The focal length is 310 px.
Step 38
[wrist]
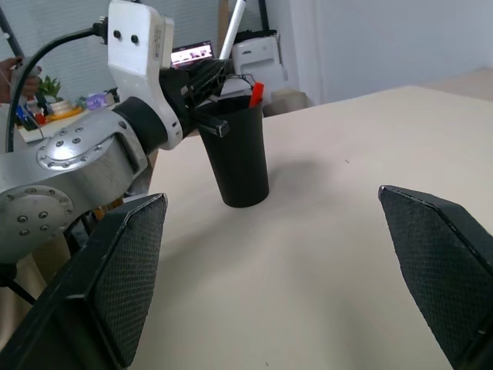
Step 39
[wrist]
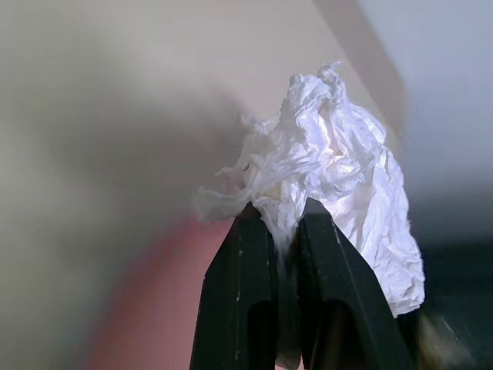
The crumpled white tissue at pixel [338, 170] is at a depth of one hundred millimetres.
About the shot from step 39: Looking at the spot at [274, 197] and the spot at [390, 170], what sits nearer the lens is the spot at [274, 197].
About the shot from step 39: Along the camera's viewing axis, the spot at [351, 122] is one hundred eight millimetres out.
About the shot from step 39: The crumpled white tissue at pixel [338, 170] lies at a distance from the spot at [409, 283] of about fifty-nine millimetres.
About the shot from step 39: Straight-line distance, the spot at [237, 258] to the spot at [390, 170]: eighty-six millimetres.
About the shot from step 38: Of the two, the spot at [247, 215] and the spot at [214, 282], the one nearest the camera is the spot at [214, 282].
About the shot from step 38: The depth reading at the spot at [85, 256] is sixty-two millimetres.
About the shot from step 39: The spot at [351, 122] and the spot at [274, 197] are fifty millimetres apart.
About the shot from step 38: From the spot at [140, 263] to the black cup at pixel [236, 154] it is two hundred forty-six millimetres.
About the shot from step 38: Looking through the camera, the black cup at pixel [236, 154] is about three hundred sixteen millimetres away.
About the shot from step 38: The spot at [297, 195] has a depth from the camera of three hundred fifty-two millimetres.
